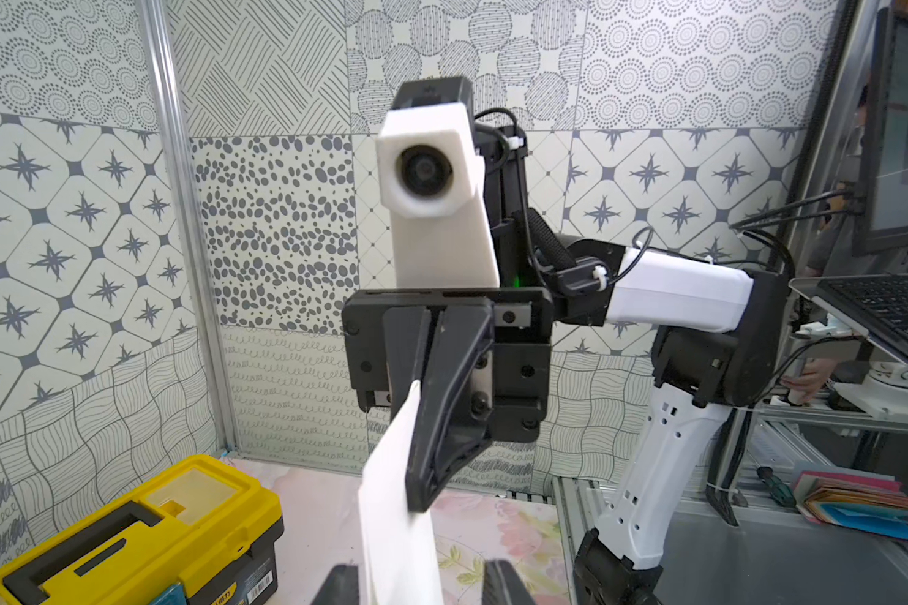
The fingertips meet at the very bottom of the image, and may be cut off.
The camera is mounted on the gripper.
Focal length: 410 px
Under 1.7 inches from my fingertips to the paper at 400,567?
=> Yes
